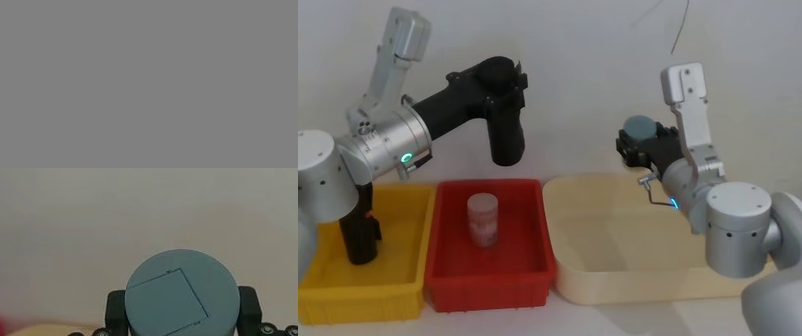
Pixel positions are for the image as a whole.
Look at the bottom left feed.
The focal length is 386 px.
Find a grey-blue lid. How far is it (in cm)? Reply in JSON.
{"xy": [180, 311], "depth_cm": 15.9}
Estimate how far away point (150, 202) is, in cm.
27.6
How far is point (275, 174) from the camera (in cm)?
25.4
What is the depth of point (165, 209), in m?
0.28
